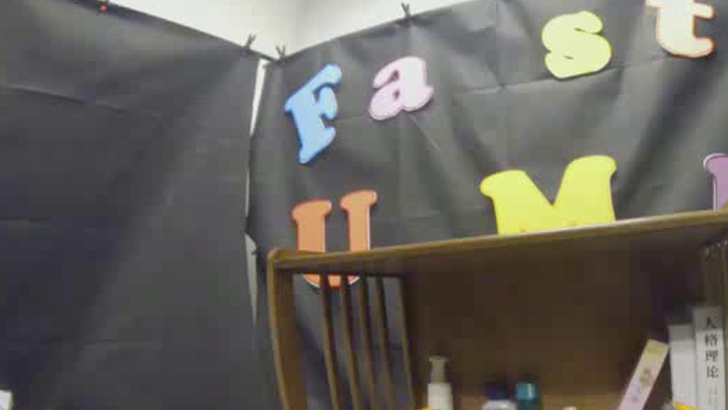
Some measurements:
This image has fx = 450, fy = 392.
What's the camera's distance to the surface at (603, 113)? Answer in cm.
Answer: 101 cm.
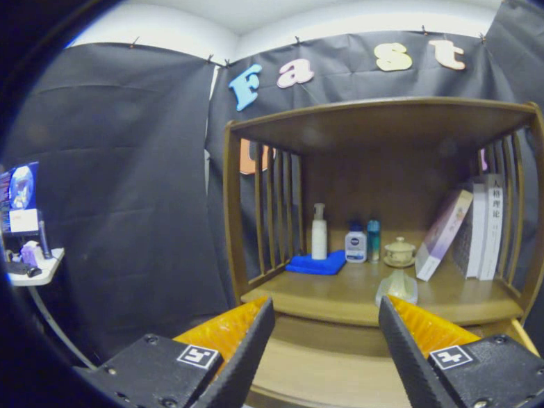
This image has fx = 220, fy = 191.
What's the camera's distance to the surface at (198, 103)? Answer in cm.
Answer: 129 cm.
